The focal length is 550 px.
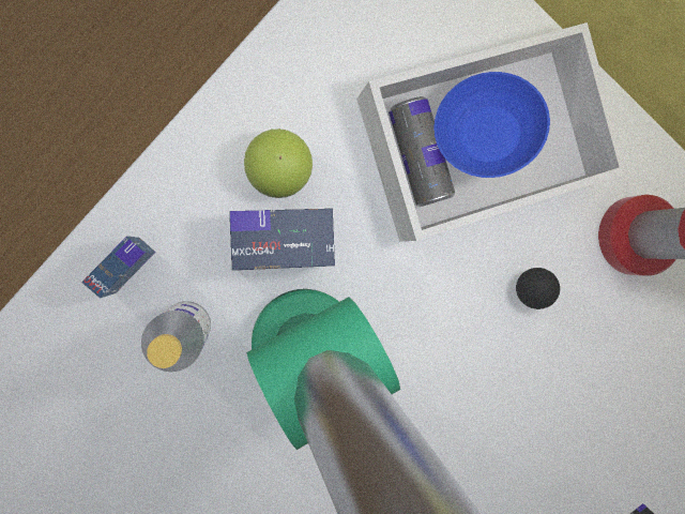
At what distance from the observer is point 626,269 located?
768 mm

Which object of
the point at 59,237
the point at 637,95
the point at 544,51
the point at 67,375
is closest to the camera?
the point at 67,375

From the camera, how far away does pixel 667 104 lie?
952 millimetres

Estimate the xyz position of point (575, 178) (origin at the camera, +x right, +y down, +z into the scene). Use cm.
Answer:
(33.2, -11.2, 78.2)

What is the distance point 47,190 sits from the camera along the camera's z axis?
1.508 metres

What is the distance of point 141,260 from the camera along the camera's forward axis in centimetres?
64.5

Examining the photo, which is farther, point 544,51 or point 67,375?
point 544,51

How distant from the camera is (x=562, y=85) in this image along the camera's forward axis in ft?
2.536

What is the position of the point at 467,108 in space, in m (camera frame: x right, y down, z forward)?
(0.164, -0.195, 0.719)

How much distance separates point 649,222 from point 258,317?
528 mm

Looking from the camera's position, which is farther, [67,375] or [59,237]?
[59,237]

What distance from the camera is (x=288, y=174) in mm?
641

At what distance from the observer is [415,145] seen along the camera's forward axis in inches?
27.16

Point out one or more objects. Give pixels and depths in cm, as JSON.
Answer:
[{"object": "can", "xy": [421, 151], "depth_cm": 68.9}, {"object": "box", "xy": [282, 239], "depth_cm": 63.8}, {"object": "bottle", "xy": [176, 336], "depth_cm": 53.1}, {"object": "ball", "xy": [537, 288], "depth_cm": 71.9}]

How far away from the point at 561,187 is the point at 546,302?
150 mm

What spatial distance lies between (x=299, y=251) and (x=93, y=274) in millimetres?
230

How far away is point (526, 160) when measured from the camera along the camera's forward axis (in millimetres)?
672

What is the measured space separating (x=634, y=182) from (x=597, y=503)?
0.469 meters
